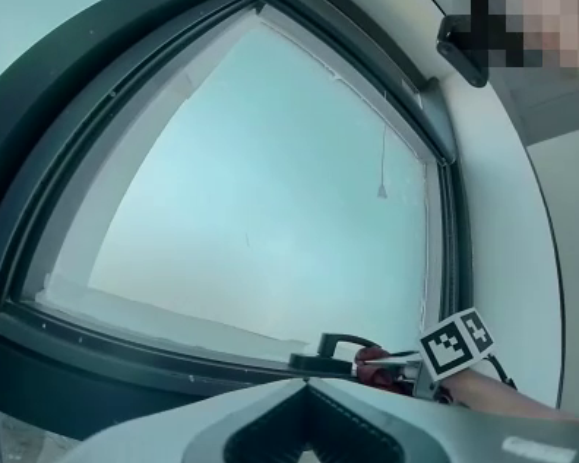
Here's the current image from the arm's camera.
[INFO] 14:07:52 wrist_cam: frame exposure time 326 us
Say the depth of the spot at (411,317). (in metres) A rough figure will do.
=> About 0.50 metres.
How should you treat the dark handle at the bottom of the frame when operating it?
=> Grip it firmly and turn or pull it gently, without forcing it.
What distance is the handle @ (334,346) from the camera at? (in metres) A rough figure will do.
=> About 0.30 metres from the camera.
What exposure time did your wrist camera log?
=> The logged exposure time was 326 us.
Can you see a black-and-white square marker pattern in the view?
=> Yes, near the lower right.
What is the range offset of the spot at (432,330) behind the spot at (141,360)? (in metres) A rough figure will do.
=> About 0.07 metres.
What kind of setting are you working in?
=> You are right up against a dark-framed window or glazed panel set by pale walls.
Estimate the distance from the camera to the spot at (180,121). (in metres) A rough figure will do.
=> The depth is 0.31 metres.
